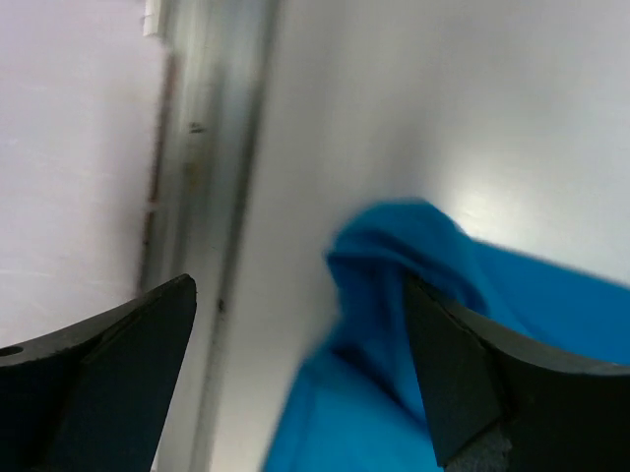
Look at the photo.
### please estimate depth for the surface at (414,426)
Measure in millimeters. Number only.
170

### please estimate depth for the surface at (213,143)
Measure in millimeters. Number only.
170

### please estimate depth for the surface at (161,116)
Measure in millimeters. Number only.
170

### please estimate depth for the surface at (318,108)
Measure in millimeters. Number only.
159

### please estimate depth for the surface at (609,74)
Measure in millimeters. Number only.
139

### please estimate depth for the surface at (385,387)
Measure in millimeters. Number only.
174

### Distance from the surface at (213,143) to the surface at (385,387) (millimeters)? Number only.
134

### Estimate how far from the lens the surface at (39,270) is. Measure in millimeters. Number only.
199

